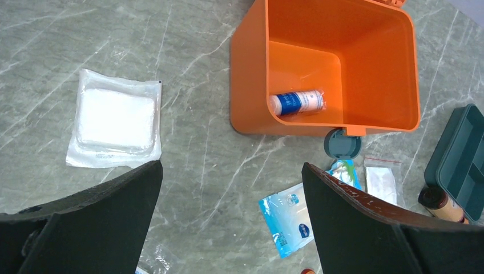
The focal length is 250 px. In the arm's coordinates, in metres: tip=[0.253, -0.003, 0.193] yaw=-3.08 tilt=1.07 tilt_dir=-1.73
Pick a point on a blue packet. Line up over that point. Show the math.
Blue packet: pixel (283, 206)
Going straight down, the gripper lands at: (182, 169)
Gap right in the image ≈ 0.145 m
Gap up in the image ≈ -0.052 m
Image right, in the arm's axes = (cos(yaw), sin(yaw)) = (cos(-3.08), sin(-3.08)) = (-0.998, -0.062)
Image up, in the arm's axes = (-sin(yaw), cos(yaw)) = (0.062, -0.998)
Move = gap right × image right + gap up × image up = 0.145 × (-0.998, -0.062) + (-0.052) × (0.062, -0.998) = (-0.148, 0.043) m
New position = tip + move = (0.253, -0.003) + (-0.148, 0.043) = (0.105, 0.040) m
Length of the move = √((-0.148)² + 0.043²) = 0.154 m
Already lined up (within 0.02 m)? 0.154 ≥ 0.02, so no
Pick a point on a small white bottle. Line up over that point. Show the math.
Small white bottle: pixel (291, 103)
Going straight down, the gripper lands at: (182, 169)
Gap right in the image ≈ 0.138 m
Gap up in the image ≈ 0.094 m
Image right, in the arm's axes = (cos(yaw), sin(yaw)) = (cos(-3.08), sin(-3.08)) = (-0.998, -0.062)
Image up, in the arm's axes = (-sin(yaw), cos(yaw)) = (0.062, -0.998)
Move = gap right × image right + gap up × image up = 0.138 × (-0.998, -0.062) + 0.094 × (0.062, -0.998) = (-0.132, -0.102) m
New position = tip + move = (0.253, -0.003) + (-0.132, -0.102) = (0.121, -0.105) m
Length of the move = √((-0.132)² + (-0.102)²) = 0.167 m
Already lined up (within 0.02 m)? 0.167 ≥ 0.02, so no
